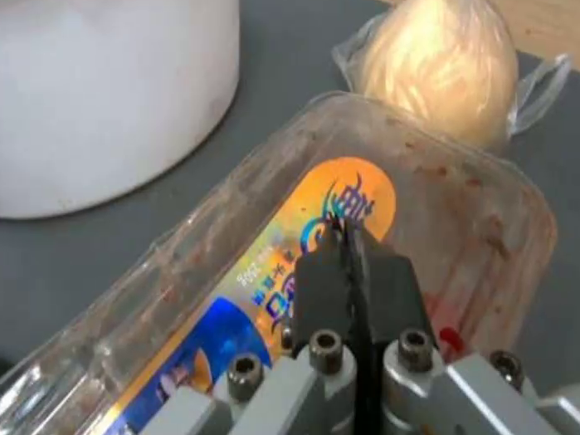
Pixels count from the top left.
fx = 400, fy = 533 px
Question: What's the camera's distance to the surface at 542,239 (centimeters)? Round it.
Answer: 17 centimeters.

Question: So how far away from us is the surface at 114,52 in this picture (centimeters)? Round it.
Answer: 18 centimeters.

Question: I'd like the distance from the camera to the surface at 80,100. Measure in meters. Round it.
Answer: 0.19 meters.

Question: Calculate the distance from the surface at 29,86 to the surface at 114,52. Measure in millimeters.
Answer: 35 millimeters.

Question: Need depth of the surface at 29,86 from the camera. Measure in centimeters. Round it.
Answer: 17 centimeters.

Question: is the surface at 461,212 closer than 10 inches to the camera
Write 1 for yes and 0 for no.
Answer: 1

